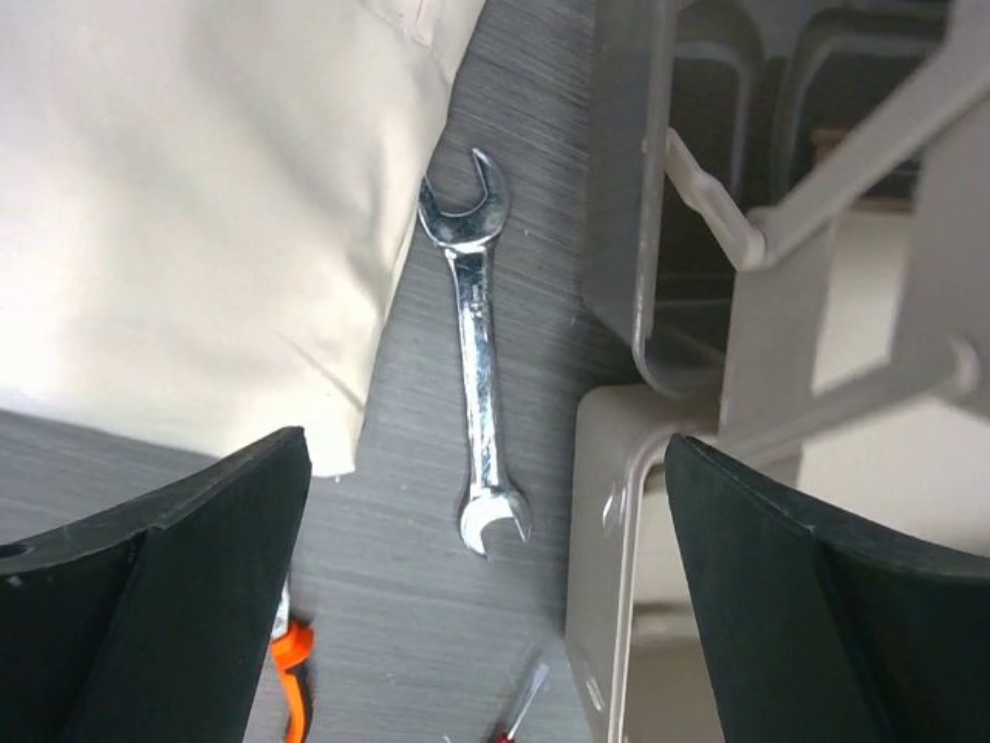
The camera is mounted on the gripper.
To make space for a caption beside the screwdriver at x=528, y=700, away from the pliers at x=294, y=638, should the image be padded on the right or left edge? right
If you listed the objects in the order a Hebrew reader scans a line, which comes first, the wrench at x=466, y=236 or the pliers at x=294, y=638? the wrench
